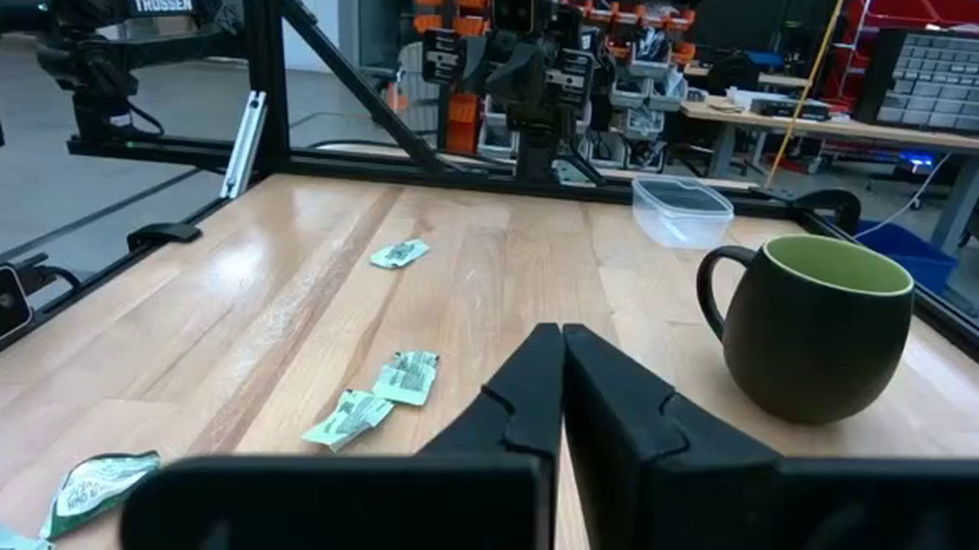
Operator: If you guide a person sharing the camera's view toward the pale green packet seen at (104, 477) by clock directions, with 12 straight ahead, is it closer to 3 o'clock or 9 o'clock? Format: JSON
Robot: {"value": "9 o'clock"}
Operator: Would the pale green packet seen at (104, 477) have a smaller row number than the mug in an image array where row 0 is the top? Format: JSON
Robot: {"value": "no"}
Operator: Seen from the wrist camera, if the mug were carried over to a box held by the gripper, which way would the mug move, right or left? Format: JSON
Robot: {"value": "left"}
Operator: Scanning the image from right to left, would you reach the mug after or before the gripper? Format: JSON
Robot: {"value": "before"}
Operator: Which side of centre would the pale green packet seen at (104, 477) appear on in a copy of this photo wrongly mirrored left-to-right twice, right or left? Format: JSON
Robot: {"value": "left"}
